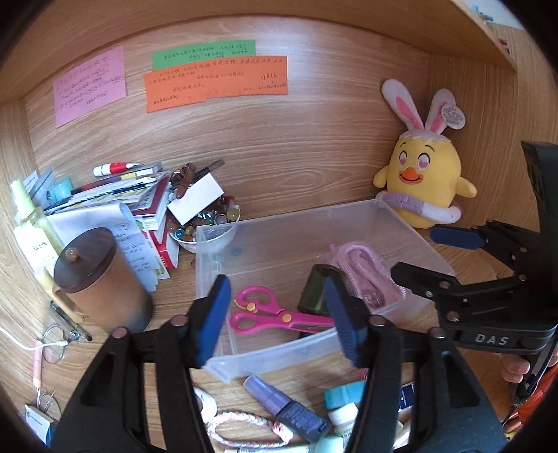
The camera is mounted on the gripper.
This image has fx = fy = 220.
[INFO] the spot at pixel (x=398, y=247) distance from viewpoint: 0.262 metres
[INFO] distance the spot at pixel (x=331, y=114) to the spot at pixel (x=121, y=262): 0.360 metres
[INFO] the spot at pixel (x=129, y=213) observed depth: 0.188 metres
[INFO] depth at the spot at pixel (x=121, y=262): 0.174 metres
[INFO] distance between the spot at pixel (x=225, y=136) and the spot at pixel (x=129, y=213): 0.177 metres
